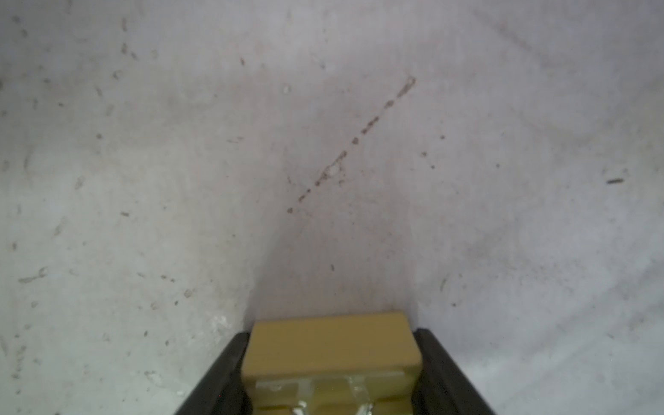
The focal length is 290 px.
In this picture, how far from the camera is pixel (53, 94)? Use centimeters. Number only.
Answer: 8.1
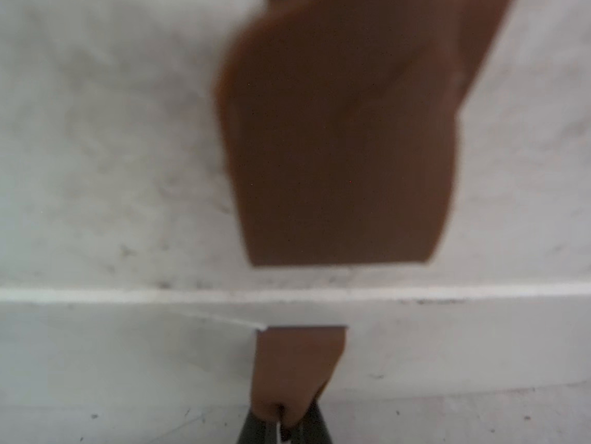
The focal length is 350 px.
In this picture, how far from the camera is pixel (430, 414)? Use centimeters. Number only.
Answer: 12.7
